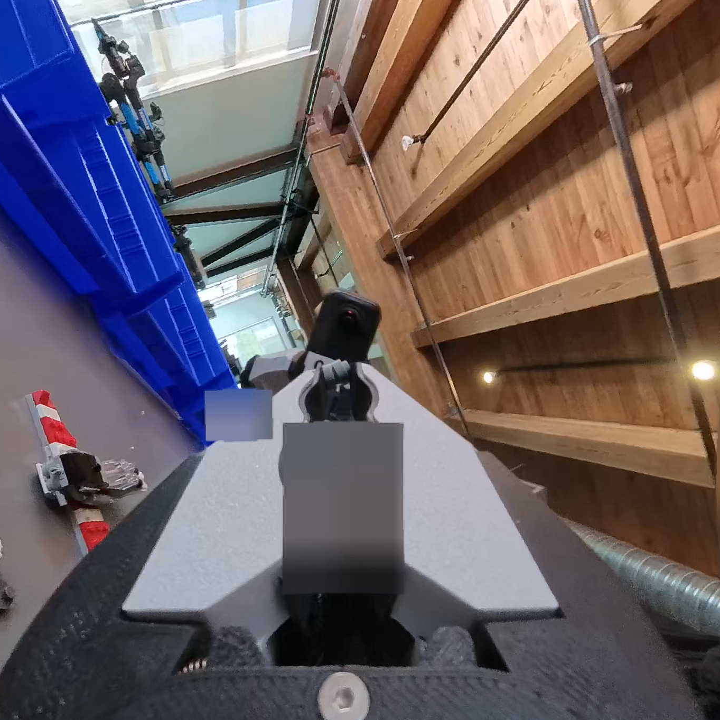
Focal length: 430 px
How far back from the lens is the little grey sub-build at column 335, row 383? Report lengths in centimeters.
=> The z-distance from the camera to the little grey sub-build at column 335, row 383 is 14.1 cm.
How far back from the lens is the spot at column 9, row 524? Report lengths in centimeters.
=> The z-distance from the camera to the spot at column 9, row 524 is 16.5 cm.
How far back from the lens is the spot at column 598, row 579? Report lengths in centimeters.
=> The z-distance from the camera to the spot at column 598, row 579 is 6.6 cm.
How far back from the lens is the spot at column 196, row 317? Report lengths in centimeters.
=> The z-distance from the camera to the spot at column 196, row 317 is 69.4 cm.
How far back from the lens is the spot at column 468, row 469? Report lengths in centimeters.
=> The z-distance from the camera to the spot at column 468, row 469 is 8.9 cm.
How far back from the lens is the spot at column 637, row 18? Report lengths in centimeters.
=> The z-distance from the camera to the spot at column 637, row 18 is 220.0 cm.
